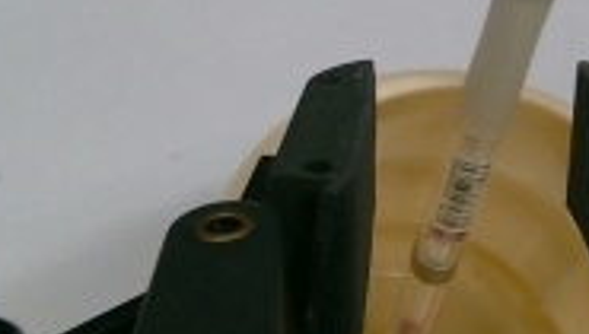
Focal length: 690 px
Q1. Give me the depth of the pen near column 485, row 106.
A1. I'd say 125mm.

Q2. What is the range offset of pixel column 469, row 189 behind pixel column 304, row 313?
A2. About 60mm.

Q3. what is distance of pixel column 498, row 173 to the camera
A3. Roughly 170mm from the viewpoint.

